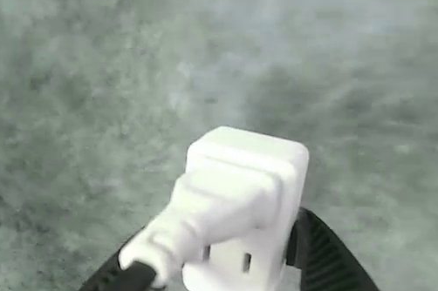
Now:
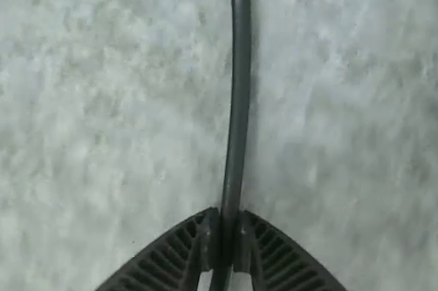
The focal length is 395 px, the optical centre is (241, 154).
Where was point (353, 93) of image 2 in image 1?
out of view
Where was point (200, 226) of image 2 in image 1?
on the gripper
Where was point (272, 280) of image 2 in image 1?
on the gripper
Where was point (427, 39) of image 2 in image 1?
out of view
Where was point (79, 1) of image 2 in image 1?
out of view
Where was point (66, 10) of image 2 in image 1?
out of view
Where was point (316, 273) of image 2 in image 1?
on the gripper
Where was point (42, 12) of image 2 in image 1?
out of view
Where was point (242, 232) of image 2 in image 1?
on the gripper
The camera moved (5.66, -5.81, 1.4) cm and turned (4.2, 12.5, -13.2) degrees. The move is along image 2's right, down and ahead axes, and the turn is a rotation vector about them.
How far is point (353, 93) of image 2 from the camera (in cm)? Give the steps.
Match in image 1: out of view, so can't triangulate
Estimated depth: about 12.4 cm
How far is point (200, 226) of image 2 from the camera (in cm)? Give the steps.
Match in image 1: it moves with the camera, so can't triangulate
Estimated depth: about 11.4 cm
